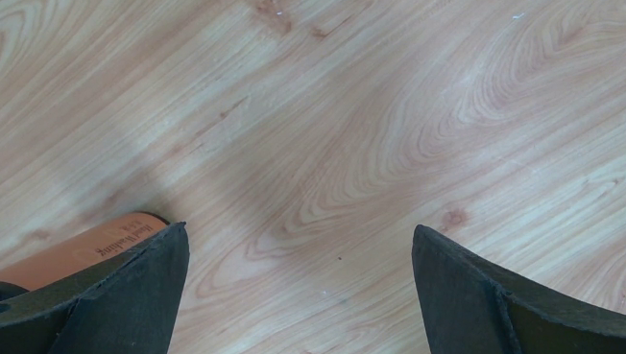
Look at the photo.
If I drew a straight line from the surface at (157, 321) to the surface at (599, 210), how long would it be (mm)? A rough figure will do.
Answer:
about 266 millimeters
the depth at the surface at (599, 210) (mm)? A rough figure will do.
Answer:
about 260 millimeters
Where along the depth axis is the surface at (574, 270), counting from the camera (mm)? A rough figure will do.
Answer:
about 264 millimeters
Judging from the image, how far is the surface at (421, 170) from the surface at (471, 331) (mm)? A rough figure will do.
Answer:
about 169 millimeters
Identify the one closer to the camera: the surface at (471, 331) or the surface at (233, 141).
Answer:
the surface at (471, 331)
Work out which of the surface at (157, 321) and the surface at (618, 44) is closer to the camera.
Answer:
the surface at (157, 321)
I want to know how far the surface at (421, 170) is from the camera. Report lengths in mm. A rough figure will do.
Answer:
about 260 millimeters
